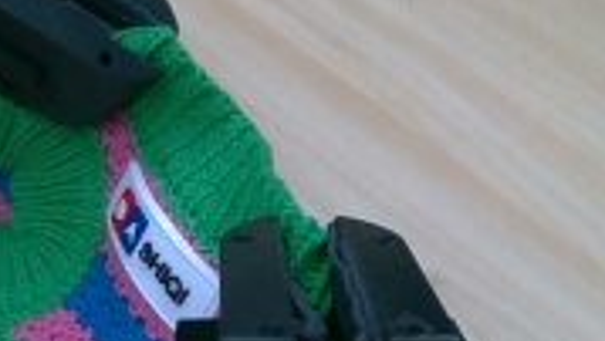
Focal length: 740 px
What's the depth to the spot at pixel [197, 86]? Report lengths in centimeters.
Estimated at 12.9 cm.
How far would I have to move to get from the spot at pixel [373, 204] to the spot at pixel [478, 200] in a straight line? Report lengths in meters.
They're about 0.033 m apart.
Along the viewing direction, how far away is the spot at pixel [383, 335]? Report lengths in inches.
The spot at pixel [383, 335] sits about 3.0 in away.
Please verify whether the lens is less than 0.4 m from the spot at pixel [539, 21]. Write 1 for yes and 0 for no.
1
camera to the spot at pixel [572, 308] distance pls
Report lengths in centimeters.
It's about 21.4 cm away.
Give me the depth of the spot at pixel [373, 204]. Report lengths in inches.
About 9.2 in.
